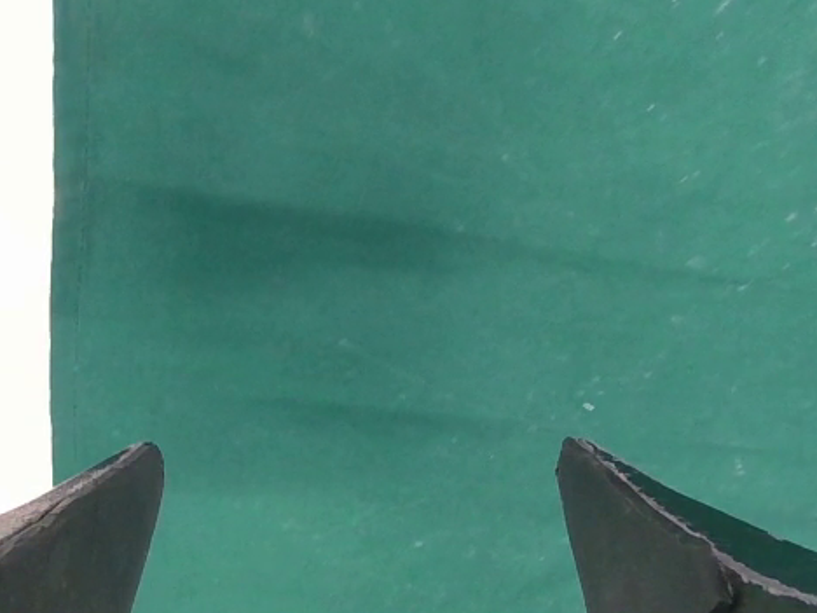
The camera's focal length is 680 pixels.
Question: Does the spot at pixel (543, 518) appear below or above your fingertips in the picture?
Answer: In the picture, the spot at pixel (543, 518) is below the fingertips.

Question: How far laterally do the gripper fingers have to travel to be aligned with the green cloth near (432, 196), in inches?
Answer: Maybe 0.7 in right.

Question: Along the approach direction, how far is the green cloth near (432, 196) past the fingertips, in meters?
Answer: 0.071 m more.

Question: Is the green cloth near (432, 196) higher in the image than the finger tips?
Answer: Yes.

